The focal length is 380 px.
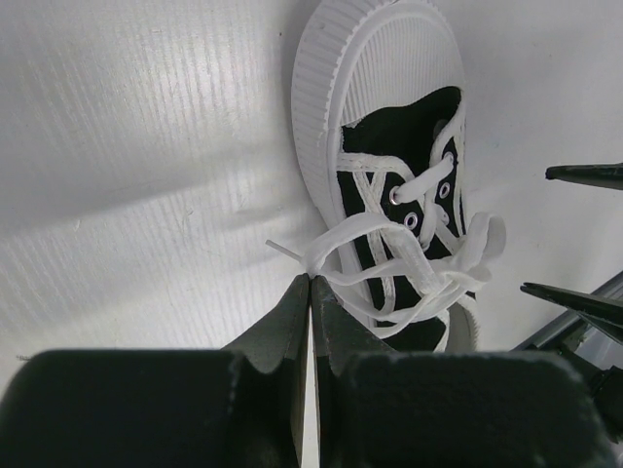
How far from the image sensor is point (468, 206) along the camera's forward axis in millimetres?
300

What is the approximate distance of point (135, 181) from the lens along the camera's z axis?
0.159 m

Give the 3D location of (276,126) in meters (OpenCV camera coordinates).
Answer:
(-0.018, -0.055, 0.183)

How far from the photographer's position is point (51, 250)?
0.152 m

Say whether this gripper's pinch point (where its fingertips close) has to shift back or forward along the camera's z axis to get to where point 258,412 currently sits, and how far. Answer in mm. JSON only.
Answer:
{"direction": "back", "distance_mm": 104}

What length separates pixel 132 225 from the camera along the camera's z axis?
0.166m

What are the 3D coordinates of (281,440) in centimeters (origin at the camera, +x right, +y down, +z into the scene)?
(-0.5, 3.2, 6.2)

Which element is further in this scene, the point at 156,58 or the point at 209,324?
the point at 209,324

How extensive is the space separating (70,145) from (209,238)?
0.071 metres

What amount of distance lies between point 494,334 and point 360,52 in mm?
391

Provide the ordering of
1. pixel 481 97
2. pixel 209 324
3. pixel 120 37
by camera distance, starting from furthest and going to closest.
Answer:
pixel 481 97 > pixel 209 324 > pixel 120 37

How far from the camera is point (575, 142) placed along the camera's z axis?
1.152 feet

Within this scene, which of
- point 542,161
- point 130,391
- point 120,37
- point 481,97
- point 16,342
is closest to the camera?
point 130,391

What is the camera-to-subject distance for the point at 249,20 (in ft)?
0.513

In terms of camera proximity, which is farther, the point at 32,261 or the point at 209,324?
the point at 209,324

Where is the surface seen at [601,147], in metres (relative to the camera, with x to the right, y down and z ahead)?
(0.291, -0.094, 0.384)

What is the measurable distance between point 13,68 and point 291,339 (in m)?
0.128

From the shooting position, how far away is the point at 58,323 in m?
0.166

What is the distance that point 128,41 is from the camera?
5.40 inches

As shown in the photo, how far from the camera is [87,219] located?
0.509 feet

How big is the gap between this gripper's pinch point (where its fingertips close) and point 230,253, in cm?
6.7

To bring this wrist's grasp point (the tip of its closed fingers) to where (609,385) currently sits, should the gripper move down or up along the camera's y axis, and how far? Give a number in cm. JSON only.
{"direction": "down", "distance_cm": 17.3}

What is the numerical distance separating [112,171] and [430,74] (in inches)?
5.62

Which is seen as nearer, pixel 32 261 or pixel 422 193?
pixel 32 261

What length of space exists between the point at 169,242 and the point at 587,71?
1.147 feet

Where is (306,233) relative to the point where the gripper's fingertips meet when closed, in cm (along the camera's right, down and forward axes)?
(-0.4, -2.1, 7.2)

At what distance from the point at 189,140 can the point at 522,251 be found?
1.147 feet
